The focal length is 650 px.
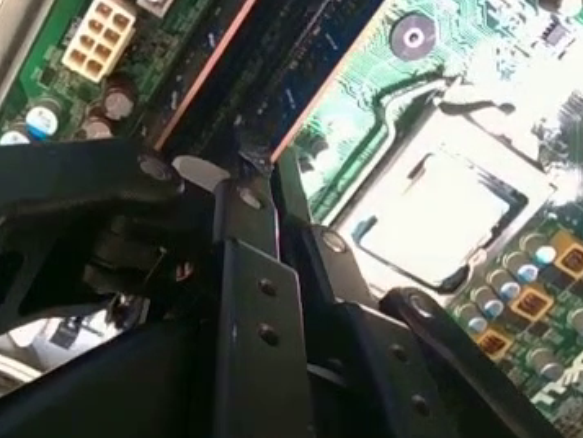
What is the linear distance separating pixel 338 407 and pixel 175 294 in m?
0.03

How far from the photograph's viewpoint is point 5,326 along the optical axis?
92 mm

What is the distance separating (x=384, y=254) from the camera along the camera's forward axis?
7.55 inches

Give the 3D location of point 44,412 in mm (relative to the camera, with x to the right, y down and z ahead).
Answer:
(-25, 20, 64)

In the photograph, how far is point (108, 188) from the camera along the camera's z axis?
9.7 centimetres

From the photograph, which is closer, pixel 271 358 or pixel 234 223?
pixel 271 358

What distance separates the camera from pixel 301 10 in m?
0.15

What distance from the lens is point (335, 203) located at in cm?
18.4

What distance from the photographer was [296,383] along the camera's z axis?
0.08 m

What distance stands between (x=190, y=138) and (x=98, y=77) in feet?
0.09

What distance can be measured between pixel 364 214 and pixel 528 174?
46mm

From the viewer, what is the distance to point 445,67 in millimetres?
171

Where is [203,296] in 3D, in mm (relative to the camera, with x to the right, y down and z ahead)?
(-13, 11, 95)

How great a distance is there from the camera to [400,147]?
0.18 metres

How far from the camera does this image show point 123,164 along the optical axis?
10.6cm

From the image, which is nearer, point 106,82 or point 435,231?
point 106,82

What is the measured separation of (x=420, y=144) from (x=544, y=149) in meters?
0.04

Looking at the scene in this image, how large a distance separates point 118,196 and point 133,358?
3.0 cm

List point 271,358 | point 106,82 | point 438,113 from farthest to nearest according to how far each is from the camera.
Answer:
point 438,113
point 106,82
point 271,358

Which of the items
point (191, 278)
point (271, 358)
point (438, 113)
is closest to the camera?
point (271, 358)

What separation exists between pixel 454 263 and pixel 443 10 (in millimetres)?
73

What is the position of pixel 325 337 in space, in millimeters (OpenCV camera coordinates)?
(5, 19, 104)
